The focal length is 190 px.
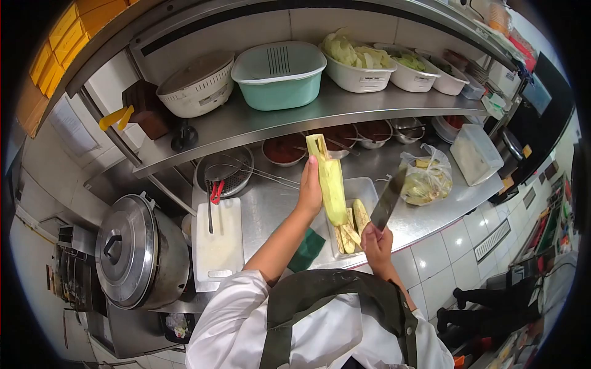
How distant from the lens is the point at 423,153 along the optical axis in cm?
81.4

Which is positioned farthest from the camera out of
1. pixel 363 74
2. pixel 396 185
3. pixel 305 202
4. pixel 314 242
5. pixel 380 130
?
pixel 380 130

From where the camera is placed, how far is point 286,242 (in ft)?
1.156

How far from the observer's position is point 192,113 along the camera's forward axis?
0.401m

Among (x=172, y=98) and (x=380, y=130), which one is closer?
(x=172, y=98)

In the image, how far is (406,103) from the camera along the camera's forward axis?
18.68 inches

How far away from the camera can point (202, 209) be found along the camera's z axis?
0.720 m

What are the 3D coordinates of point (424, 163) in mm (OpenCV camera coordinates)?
(573, -105, 718)

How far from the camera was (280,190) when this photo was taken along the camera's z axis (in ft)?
2.479

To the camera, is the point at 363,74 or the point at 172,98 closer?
the point at 172,98

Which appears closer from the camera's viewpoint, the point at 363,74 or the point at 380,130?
the point at 363,74

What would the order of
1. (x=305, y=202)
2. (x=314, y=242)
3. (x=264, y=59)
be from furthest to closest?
(x=314, y=242) > (x=264, y=59) > (x=305, y=202)

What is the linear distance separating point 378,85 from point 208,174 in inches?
26.73

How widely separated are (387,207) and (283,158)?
547 millimetres

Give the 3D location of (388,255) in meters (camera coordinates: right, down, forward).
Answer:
(0.176, 0.135, 0.320)

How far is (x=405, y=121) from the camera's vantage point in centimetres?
84.3

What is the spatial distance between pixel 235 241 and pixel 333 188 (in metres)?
0.477

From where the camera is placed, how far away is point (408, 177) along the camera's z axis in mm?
642

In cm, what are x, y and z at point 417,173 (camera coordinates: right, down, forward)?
(45.7, -4.9, 62.1)

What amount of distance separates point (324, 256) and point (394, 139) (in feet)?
2.173

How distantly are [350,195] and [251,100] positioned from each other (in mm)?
490

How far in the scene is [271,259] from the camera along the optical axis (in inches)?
13.75

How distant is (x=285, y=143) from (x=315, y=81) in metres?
0.361
